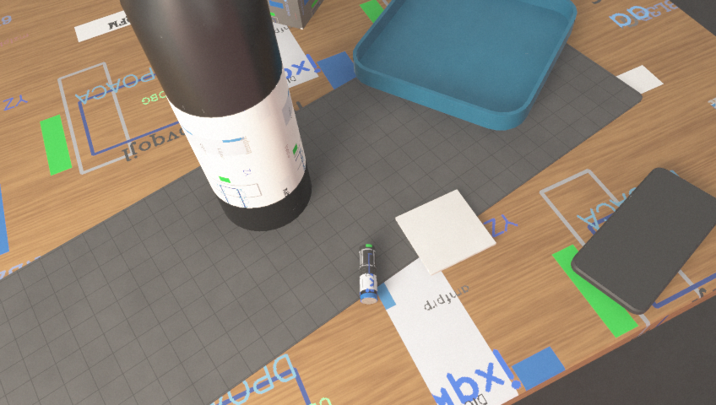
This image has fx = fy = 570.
[INFO] the battery located at 367,274 or the surface at 310,164 in front: the battery located at 367,274
[INFO] nearer of the surface at 55,5 and the tile located at 445,232: the tile located at 445,232
[INFO] closest to lens, the surface at 307,177 or the surface at 160,104: the surface at 307,177
[INFO] the tray located at 466,55 depth: 63 centimetres
[INFO] distance from the tile located at 445,232 to the tray located at 466,55: 23 centimetres
[INFO] 3D dist the surface at 55,5 to the phone located at 647,240: 74 centimetres
